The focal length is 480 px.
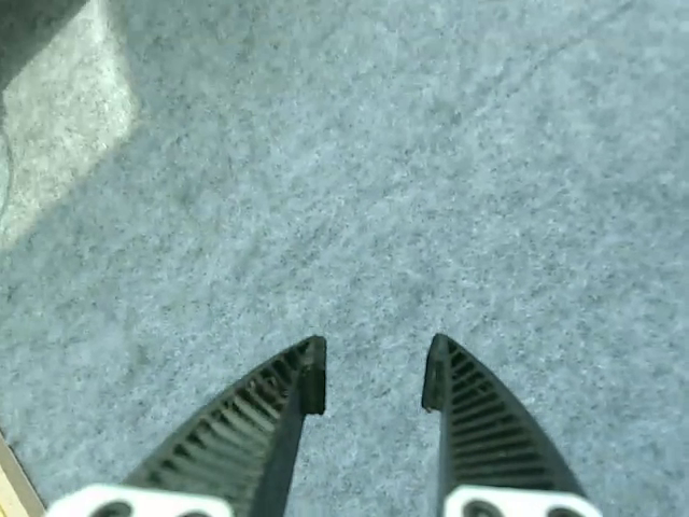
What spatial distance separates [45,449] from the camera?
214mm

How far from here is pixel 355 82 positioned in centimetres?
20.6

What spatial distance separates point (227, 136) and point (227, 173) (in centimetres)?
1.8

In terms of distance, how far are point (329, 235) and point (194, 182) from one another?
7.1 centimetres

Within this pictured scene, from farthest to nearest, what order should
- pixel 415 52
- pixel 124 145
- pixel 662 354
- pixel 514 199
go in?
pixel 124 145
pixel 415 52
pixel 514 199
pixel 662 354

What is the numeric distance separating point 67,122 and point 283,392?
21.9cm

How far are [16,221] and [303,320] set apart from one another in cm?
16.6

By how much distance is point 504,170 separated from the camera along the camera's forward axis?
7.13 inches

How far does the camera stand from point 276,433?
0.092 metres

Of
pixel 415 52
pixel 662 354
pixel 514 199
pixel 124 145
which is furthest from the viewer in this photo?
pixel 124 145

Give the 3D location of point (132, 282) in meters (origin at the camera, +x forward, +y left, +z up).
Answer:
(0.217, 0.100, -0.011)

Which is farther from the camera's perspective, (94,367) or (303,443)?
(94,367)

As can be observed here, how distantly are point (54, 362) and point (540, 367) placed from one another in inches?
8.19

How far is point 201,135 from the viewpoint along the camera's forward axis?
22.3cm

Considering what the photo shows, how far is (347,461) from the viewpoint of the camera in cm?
17.6

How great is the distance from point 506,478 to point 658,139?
140 mm

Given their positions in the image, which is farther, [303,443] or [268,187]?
[268,187]

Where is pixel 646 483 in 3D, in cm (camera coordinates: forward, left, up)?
(15.0, -8.9, -6.9)

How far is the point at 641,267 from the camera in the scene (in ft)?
0.531

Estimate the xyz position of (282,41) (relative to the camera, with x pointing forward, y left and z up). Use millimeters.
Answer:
(220, 34, 98)

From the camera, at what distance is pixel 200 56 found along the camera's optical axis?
9.12 inches

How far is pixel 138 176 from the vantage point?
0.749 ft
